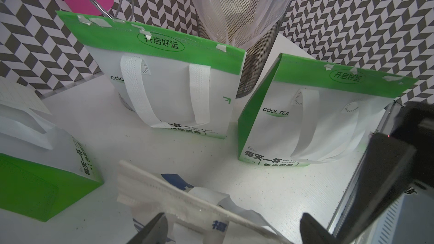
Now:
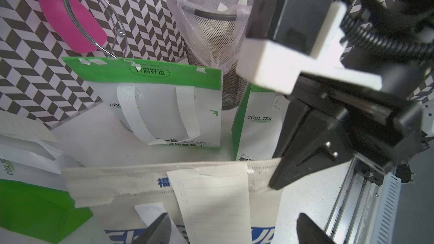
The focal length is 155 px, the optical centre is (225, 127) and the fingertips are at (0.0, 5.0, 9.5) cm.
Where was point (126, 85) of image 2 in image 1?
[131, 56]
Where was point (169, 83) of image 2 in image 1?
[182, 60]
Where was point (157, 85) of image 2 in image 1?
[167, 60]
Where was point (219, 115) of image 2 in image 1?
[232, 103]
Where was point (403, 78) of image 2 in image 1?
out of view
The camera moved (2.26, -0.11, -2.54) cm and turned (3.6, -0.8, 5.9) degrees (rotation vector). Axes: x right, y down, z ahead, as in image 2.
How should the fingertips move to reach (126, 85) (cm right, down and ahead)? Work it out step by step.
In image 1: (131, 56)
Lens distortion: small
Corrected for the turn = (131, 56) rotated by (-3.6, 0.8, -5.9) degrees = (130, 77)
Disparity in y = 77 - 85 = -8 px, too small to triangulate
Estimated depth ≈ 22.5 cm
Right of the camera ≈ -14.5 cm
Down from the camera ≈ -5.8 cm
From the fingertips = (right, down, depth) - fingertips = (-14.5, -5.8, 22.5) - (0.0, 5.0, 9.5) = (-14.5, -10.8, 13.0) cm
Is that point where the fingertips would close? no
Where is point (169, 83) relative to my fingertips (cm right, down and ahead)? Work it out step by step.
In image 1: (182, 60)
Lens distortion: small
Corrected for the turn = (182, 60) rotated by (-3.6, 0.8, -5.9) degrees = (179, 76)
Disparity in x = 179 - 169 = 10 px
Pixels from centre = 179 - 225 = -46 px
Depth = (focal length * move right - pixels from centre * move ahead) / disparity = (155 * 2.26 - (-46) * (-2.54)) / 10 = (350.3 - 116.84) / 10 = 233.46 / 10 = 23.3 cm
Right of the camera ≈ -8.4 cm
Down from the camera ≈ -6.3 cm
From the fingertips = (right, down, depth) - fingertips = (-8.4, -6.3, 23.3) - (0.0, 5.0, 9.5) = (-8.4, -11.3, 13.8) cm
Is that point where the fingertips would close? no
